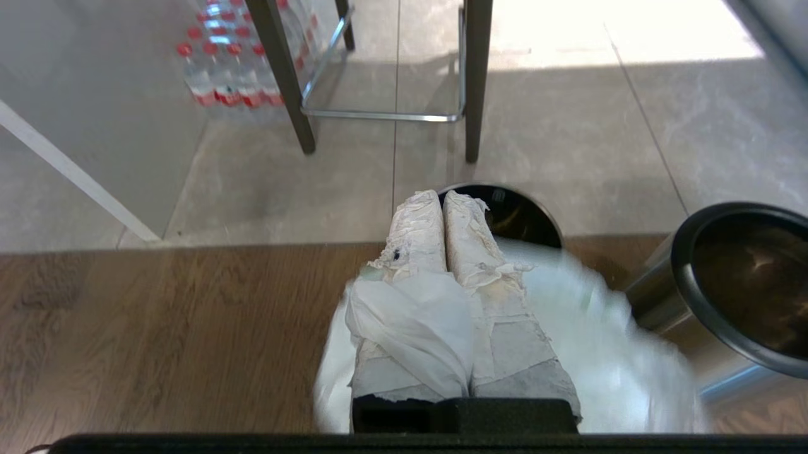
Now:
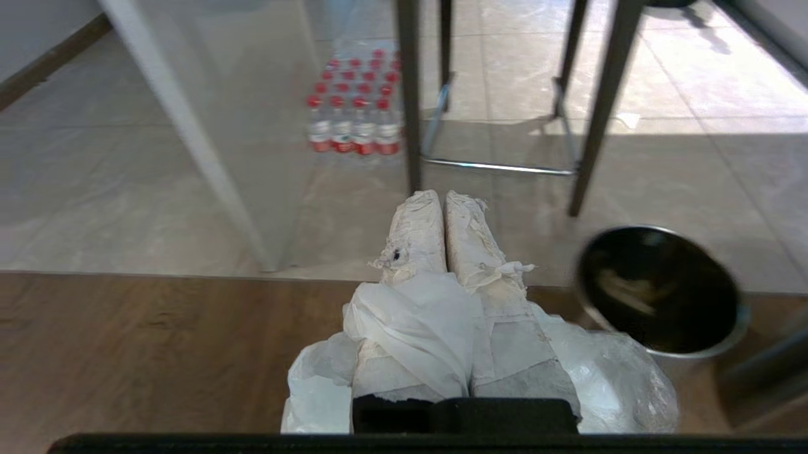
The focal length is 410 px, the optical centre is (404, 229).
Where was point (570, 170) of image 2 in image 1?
[458, 115]
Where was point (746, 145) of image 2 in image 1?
[658, 76]
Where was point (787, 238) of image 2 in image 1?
[679, 175]
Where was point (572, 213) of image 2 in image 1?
[468, 159]
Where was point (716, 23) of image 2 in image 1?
out of view
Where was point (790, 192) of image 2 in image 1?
[690, 125]
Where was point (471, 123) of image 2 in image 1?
[377, 64]
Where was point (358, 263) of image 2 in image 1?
[247, 226]
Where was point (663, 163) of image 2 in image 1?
[572, 100]
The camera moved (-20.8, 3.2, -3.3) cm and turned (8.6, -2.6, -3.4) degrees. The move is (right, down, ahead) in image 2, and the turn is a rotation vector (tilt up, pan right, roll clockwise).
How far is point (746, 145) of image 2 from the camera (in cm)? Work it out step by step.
In image 1: (658, 76)
Lens distortion: small
With the camera's turn undone = (658, 76) rotated by (-8.6, 2.6, 3.4) degrees = (680, 155)
Shift in x = 680 − 746 = -66 px
Pixels from centre = 680 − 404 = 276 px
Depth = (focal length × move right − pixels from centre × move ahead) / shift = (410 × (-20.8) − 276 × (-3.3)) / (-66) = (-8528 − (-910.8)) / (-66) = -7617.2 / (-66) = 115.4 cm
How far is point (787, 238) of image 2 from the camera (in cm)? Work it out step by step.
In image 1: (679, 175)
Lens distortion: small
With the camera's turn undone = (679, 175) rotated by (-8.6, 2.6, 3.4) degrees = (706, 253)
Shift in x = 706 − 787 = -81 px
Pixels from centre = 706 − 404 = 302 px
Depth = (focal length × move right − pixels from centre × move ahead) / shift = (410 × (-20.8) − 302 × (-3.3)) / (-81) = (-8528 − (-996.6)) / (-81) = -7531.4 / (-81) = 93.0 cm
